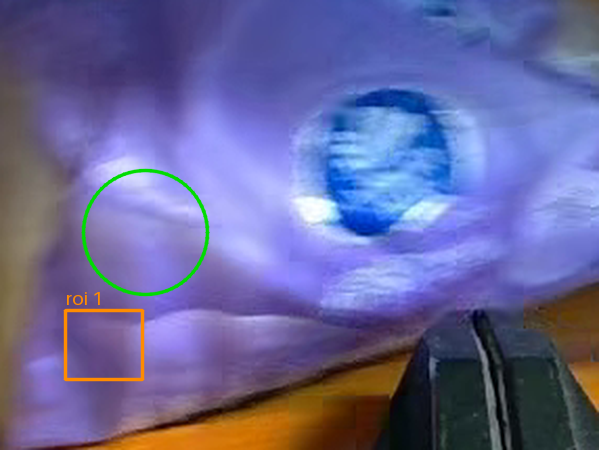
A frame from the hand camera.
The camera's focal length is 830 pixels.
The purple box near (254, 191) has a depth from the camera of 4.7 inches.
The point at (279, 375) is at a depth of 5.3 inches.
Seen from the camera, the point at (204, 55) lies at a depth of 4.8 inches.
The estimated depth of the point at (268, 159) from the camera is 4.8 inches.
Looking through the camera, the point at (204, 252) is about 4.7 inches away.
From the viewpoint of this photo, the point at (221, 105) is 4.7 inches away.
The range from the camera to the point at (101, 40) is 4.9 inches.
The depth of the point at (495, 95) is 5.3 inches.
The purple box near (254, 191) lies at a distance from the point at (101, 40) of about 1.2 inches.
